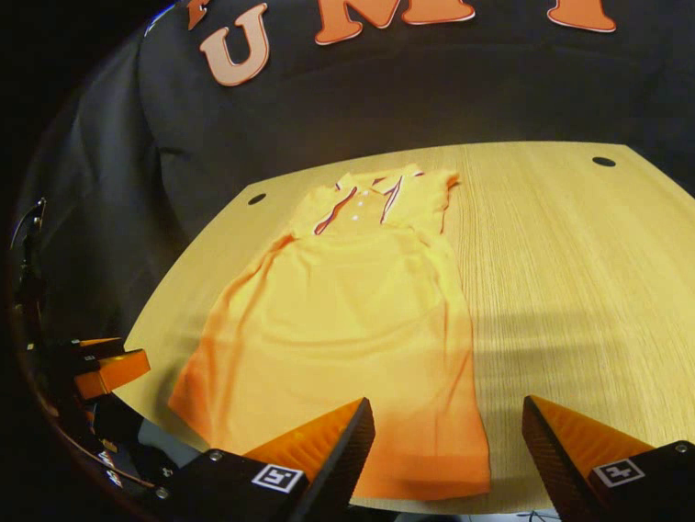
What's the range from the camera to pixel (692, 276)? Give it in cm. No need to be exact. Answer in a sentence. The depth of pixel (692, 276) is 15 cm.
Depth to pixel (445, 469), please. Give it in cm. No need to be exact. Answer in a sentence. The camera sees pixel (445, 469) at a depth of 15 cm.
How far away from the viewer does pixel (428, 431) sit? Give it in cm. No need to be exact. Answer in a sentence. Pixel (428, 431) is at a depth of 17 cm.
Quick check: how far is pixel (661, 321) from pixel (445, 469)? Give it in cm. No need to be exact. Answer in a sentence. The distance of pixel (661, 321) from pixel (445, 469) is about 24 cm.
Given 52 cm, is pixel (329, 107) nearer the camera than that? No.
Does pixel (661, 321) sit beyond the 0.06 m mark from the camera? Yes.
